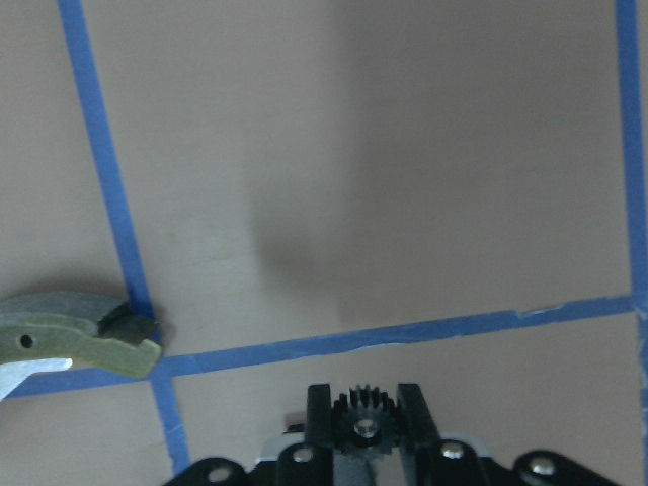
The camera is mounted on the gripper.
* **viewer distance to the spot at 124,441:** 23.0 centimetres
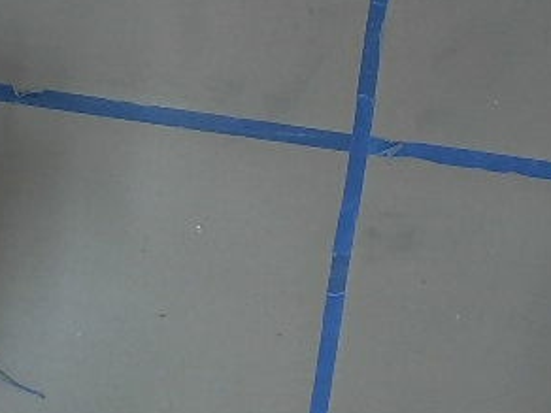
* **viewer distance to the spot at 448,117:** 47.9 centimetres
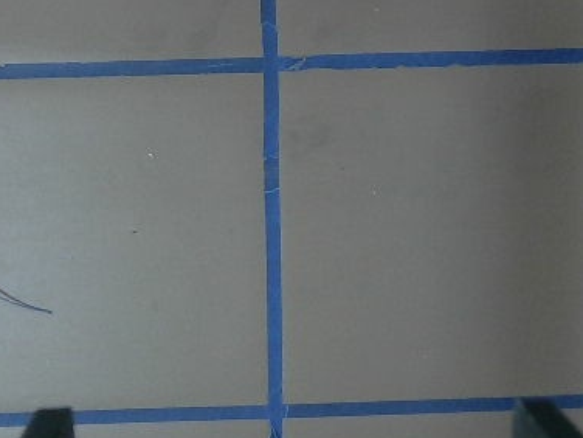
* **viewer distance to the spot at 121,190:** 47.5 centimetres
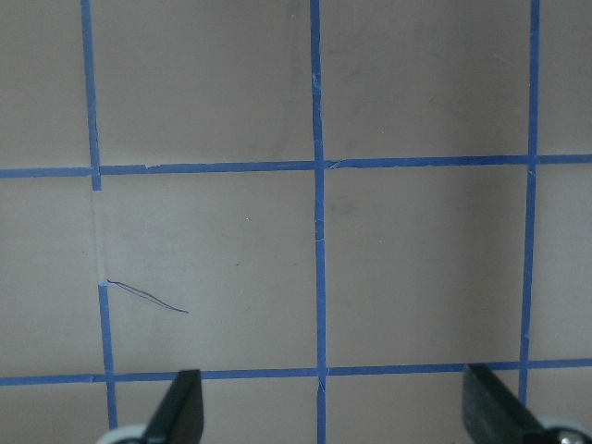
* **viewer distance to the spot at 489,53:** 46.3 centimetres
